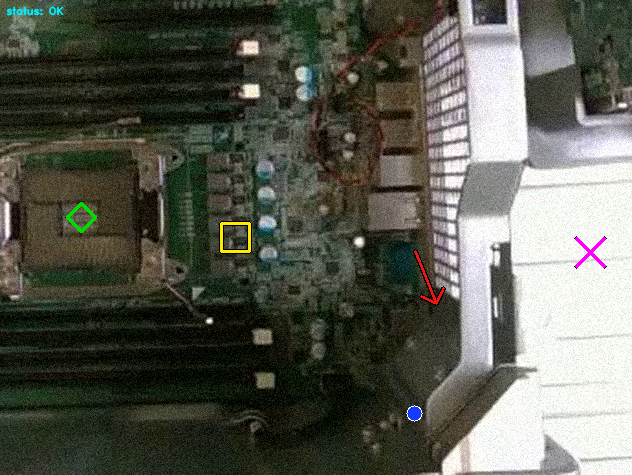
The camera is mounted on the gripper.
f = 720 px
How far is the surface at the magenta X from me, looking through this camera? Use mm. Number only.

391

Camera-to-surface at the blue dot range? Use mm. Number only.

246

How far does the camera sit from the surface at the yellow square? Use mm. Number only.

358

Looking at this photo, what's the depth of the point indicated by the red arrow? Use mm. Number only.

327

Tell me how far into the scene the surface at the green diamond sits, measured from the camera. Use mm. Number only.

348

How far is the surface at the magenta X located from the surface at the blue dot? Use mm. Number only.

189

